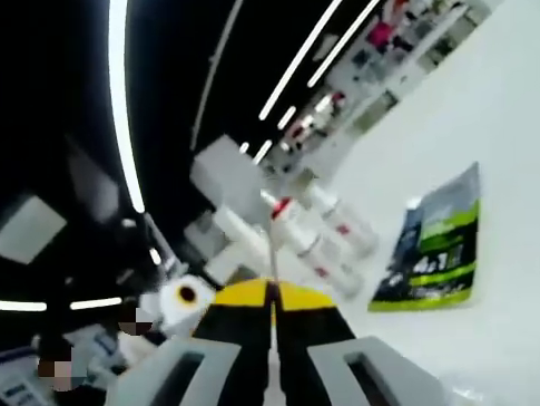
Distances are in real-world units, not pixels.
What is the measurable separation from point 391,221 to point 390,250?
0.200ft

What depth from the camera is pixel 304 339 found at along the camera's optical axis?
6.8 cm

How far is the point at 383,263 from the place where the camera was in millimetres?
249

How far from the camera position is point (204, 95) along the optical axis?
131.27 inches

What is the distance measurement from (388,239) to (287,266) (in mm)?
319

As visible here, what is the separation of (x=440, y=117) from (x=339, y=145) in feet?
7.937

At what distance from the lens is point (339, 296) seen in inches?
11.00

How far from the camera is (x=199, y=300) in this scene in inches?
10.15

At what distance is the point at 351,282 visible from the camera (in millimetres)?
247

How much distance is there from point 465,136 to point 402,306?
25.3cm

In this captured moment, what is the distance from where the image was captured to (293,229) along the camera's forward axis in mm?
251

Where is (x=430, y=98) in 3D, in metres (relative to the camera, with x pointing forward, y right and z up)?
(0.491, 0.439, 0.273)

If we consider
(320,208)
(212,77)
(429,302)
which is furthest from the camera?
(212,77)

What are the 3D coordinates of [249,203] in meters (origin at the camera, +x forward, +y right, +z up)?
(4.343, -0.368, -0.012)

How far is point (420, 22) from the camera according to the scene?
2462 mm

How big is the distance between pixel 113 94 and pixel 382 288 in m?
2.427

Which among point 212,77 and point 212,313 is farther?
point 212,77

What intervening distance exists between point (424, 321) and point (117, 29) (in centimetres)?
211.7

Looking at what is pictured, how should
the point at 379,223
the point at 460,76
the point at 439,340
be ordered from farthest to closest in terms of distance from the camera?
the point at 460,76 → the point at 379,223 → the point at 439,340

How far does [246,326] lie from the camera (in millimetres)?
76

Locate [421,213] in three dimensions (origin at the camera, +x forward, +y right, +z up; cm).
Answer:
(24.1, 18.0, -1.7)

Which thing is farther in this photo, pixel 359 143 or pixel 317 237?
pixel 359 143

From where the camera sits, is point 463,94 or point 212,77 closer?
point 463,94
